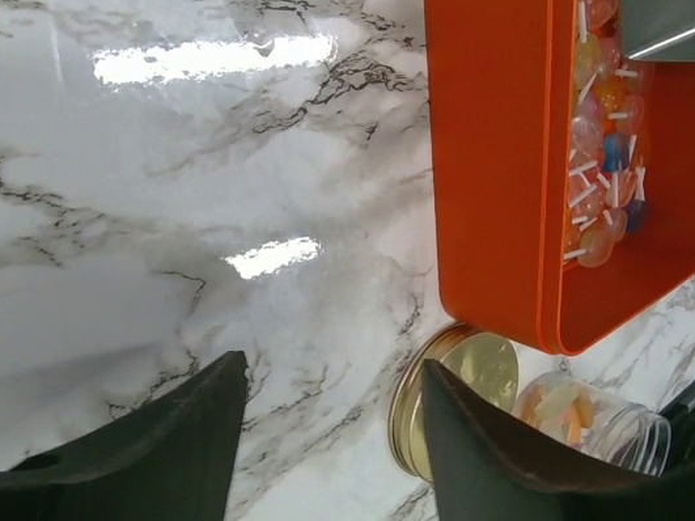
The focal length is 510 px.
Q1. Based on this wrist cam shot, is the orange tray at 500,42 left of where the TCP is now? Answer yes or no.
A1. no

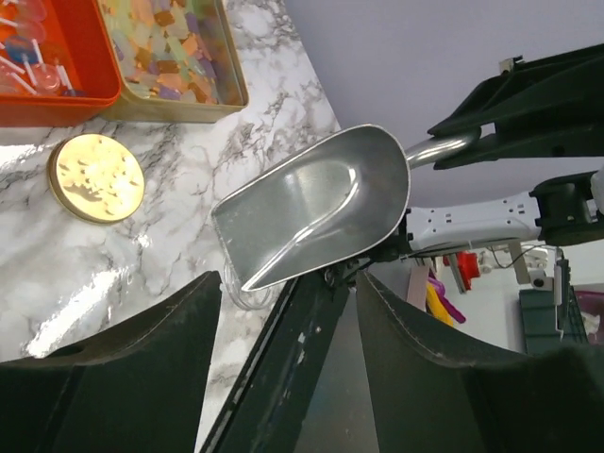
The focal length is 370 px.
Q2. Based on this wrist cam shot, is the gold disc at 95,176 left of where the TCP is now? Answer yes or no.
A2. yes

